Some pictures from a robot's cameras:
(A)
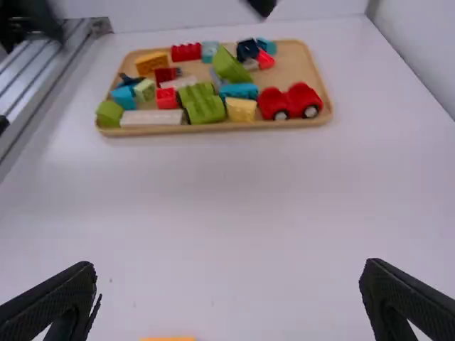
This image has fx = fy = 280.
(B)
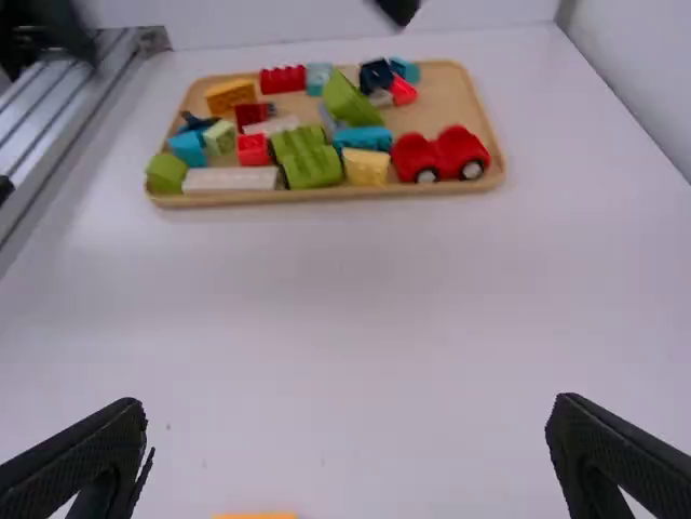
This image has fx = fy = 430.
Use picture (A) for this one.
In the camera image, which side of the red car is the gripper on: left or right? left
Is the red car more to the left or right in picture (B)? right
